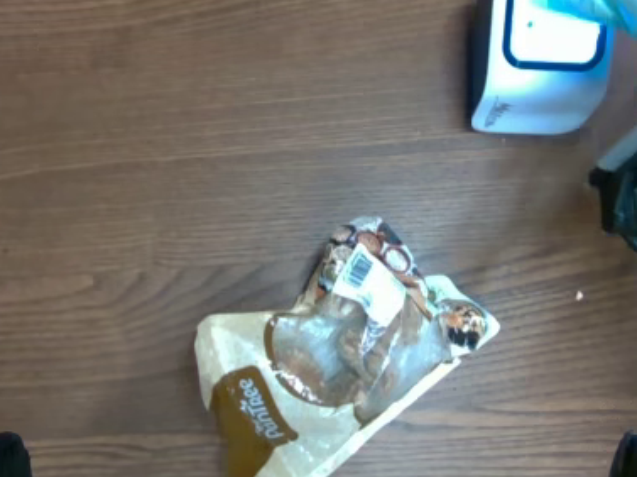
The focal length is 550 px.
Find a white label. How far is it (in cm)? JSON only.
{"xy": [367, 285], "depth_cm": 37.6}
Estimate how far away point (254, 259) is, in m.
0.43
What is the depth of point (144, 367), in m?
0.42
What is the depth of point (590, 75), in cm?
38.4
